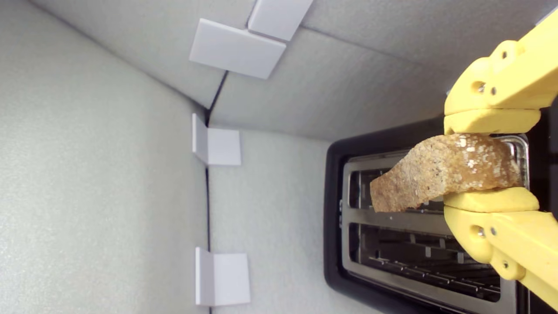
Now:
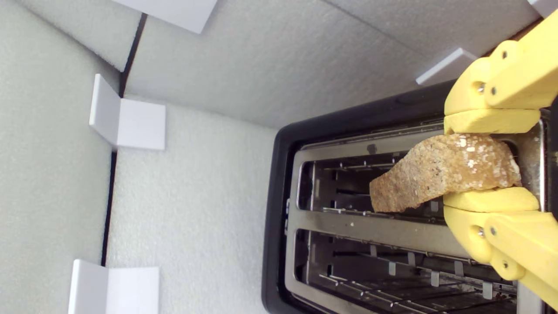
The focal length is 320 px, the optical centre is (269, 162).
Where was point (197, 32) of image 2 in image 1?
[264, 78]
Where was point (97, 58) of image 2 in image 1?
[192, 102]
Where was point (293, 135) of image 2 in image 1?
[342, 150]
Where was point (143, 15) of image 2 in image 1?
[226, 71]
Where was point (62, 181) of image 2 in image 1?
[183, 193]
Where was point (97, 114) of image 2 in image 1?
[196, 143]
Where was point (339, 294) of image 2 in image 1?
[384, 269]
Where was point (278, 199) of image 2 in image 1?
[332, 200]
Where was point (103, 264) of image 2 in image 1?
[209, 251]
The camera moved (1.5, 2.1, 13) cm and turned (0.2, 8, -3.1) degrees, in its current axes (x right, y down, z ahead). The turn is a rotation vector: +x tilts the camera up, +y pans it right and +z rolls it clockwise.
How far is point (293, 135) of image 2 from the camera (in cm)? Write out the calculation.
Match in image 1: (342, 150)
Lens distortion: small
Corrected for the turn = (342, 150) rotated by (-0.2, -8, 3.1) degrees = (297, 154)
Parallax in y = 154 - 135 = 19 px
Pixels from centre = 154 - 162 = -8 px
Depth = (focal length * move down - pixels from centre * move ahead) / parallax = (320 * 2.1 - (-8) * 13) / 19 = (672 - (-104)) / 19 = 776 / 19 = 40.8 cm
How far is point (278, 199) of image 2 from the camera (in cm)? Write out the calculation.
Match in image 1: (332, 200)
Lens distortion: small
Corrected for the turn = (332, 200) rotated by (-0.2, -8, 3.1) degrees = (284, 203)
Parallax in x = 284 - 278 = 6 px, too small to triangulate
Estimated depth ~ 39.9 cm
